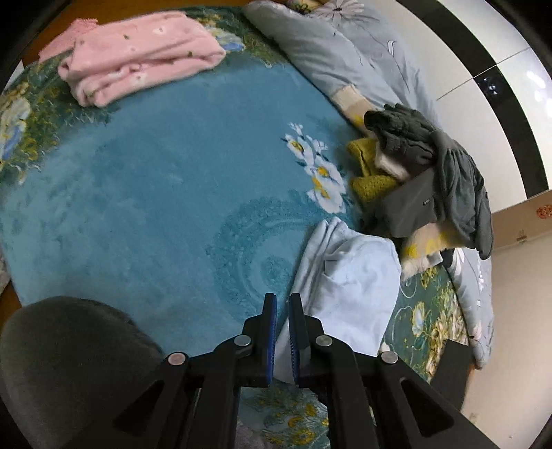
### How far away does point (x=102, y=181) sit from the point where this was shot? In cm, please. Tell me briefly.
The z-distance from the camera to point (x=102, y=181) is 18.7 cm.

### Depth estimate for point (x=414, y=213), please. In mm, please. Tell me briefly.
The camera sees point (x=414, y=213) at a depth of 306 mm.

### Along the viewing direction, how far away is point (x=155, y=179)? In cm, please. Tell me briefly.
Point (x=155, y=179) appears at a camera distance of 22.3 cm.

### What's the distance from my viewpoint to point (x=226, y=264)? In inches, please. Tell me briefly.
The distance between the lens and point (x=226, y=264) is 9.4 in.

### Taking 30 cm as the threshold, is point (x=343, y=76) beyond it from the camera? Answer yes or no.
yes

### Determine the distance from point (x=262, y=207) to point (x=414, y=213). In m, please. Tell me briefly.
The real-world distance between point (x=262, y=207) and point (x=414, y=213) is approximately 0.254 m.

